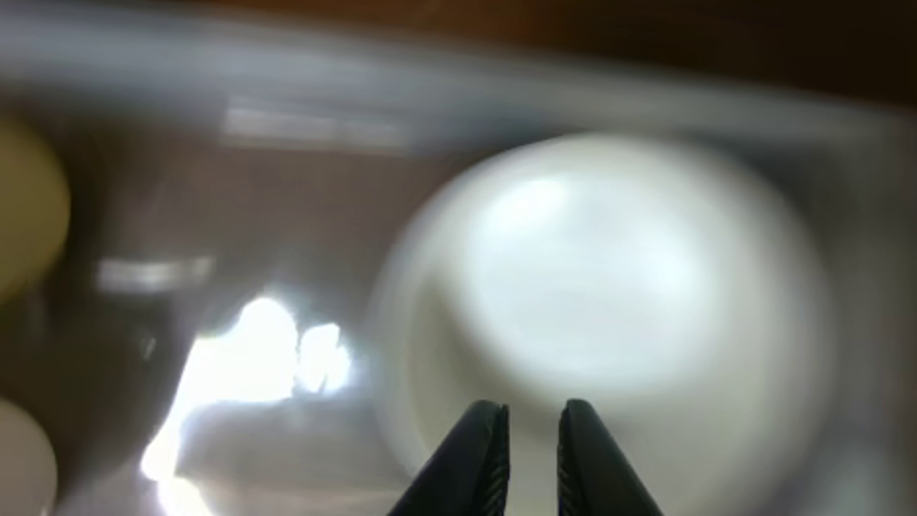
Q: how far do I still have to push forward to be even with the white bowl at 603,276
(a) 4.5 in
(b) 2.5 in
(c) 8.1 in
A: (a)
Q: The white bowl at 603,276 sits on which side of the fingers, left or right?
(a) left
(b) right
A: (b)
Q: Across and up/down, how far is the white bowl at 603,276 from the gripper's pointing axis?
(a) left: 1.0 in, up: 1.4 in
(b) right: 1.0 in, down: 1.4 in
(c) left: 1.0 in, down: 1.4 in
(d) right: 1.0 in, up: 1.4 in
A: (b)
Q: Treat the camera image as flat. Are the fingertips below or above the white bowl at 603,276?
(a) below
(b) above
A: (a)
